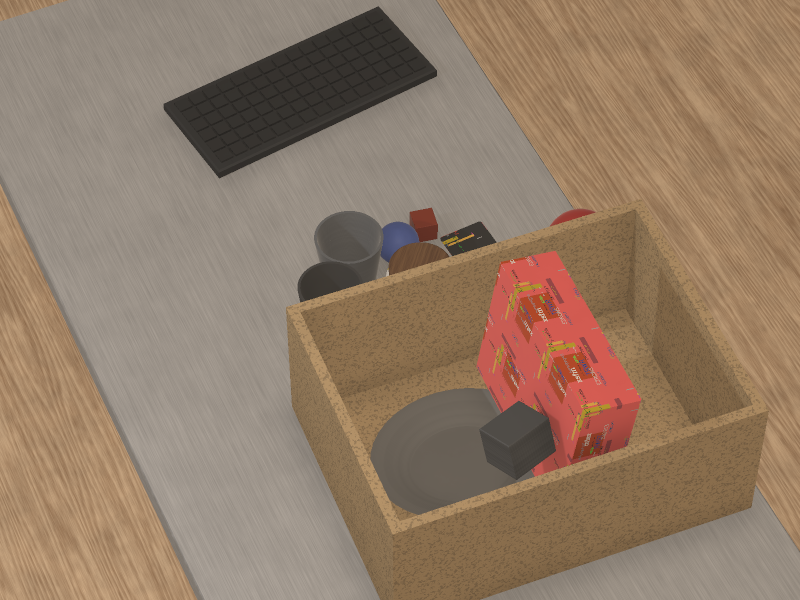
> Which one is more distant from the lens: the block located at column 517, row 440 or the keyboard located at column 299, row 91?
the keyboard
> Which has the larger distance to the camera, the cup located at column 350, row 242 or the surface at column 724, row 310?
the surface at column 724, row 310
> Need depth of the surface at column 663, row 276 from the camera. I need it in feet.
roughly 9 feet
